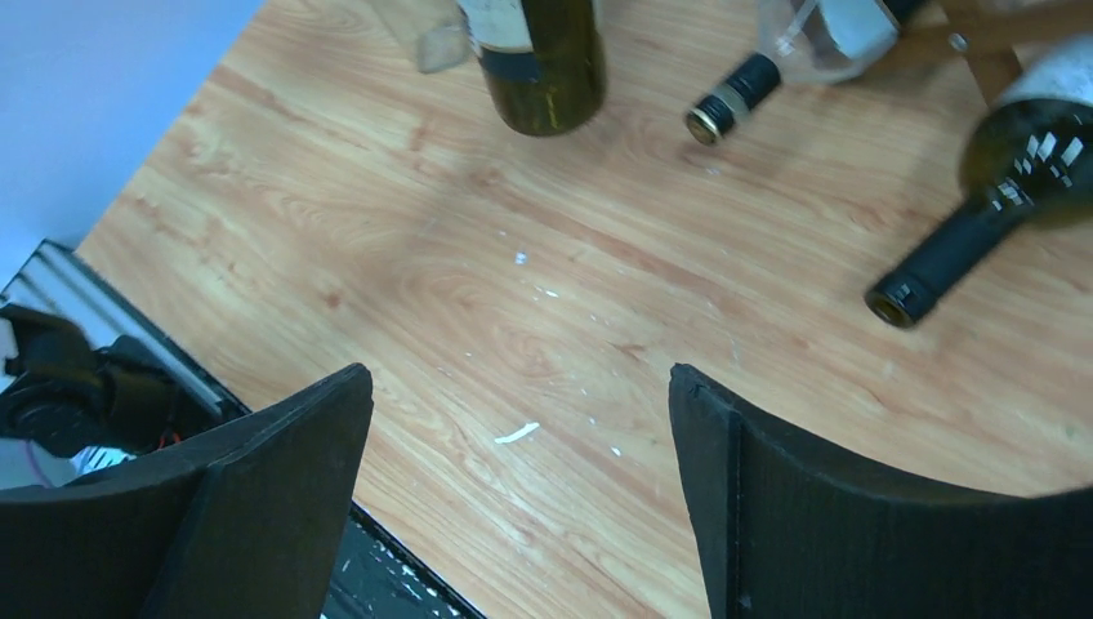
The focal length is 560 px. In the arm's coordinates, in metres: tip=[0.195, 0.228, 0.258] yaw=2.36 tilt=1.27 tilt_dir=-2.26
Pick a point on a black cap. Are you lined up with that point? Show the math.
Black cap: pixel (753, 80)
Spot straight below the gripper: (638, 471)
Offset right in the image ≈ 0.096 m
Offset up in the image ≈ 0.216 m
Image right, in the arm's axes = (cos(yaw), sin(yaw)) = (cos(2.36), sin(2.36)) = (-0.710, 0.704)
Image up, in the arm's axes = (-sin(yaw), cos(yaw)) = (-0.704, -0.710)
Move = offset right × image right + offset up × image up = 0.096 × (-0.710, 0.704) + 0.216 × (-0.704, -0.710) = (-0.220, -0.086) m
Goal = tip + move = (0.195, 0.228) + (-0.220, -0.086) = (-0.025, 0.142) m
Distance to move = √((-0.220)² + (-0.086)²) = 0.236 m
Lined up (within 0.02 m)? 0.236 ≥ 0.02, so no
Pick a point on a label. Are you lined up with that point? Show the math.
Label: pixel (511, 50)
Spot straight below the gripper: (638, 471)
Offset right in the image ≈ -0.030 m
Offset up in the image ≈ 0.192 m
Image right, in the arm's axes = (cos(yaw), sin(yaw)) = (cos(2.36), sin(2.36)) = (-0.710, 0.704)
Image up, in the arm's axes = (-sin(yaw), cos(yaw)) = (-0.704, -0.710)
Move = offset right × image right + offset up × image up = -0.030 × (-0.710, 0.704) + 0.192 × (-0.704, -0.710) = (-0.114, -0.157) m
Goal = tip + move = (0.195, 0.228) + (-0.114, -0.157) = (0.081, 0.071) m
Distance to move = √((-0.114)² + (-0.157)²) = 0.194 m
Lined up (within 0.02 m)? 0.194 ≥ 0.02, so no
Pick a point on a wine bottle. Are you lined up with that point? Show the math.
Wine bottle: pixel (825, 38)
Spot straight below the gripper: (638, 471)
Offset right in the image ≈ 0.142 m
Offset up in the image ≈ 0.239 m
Image right, in the arm's axes = (cos(yaw), sin(yaw)) = (cos(2.36), sin(2.36)) = (-0.710, 0.704)
Image up, in the arm's axes = (-sin(yaw), cos(yaw)) = (-0.704, -0.710)
Move = offset right × image right + offset up × image up = 0.142 × (-0.710, 0.704) + 0.239 × (-0.704, -0.710) = (-0.269, -0.070) m
Goal = tip + move = (0.195, 0.228) + (-0.269, -0.070) = (-0.074, 0.158) m
Distance to move = √((-0.269)² + (-0.070)²) = 0.278 m
Lined up (within 0.02 m)? 0.278 ≥ 0.02, so no
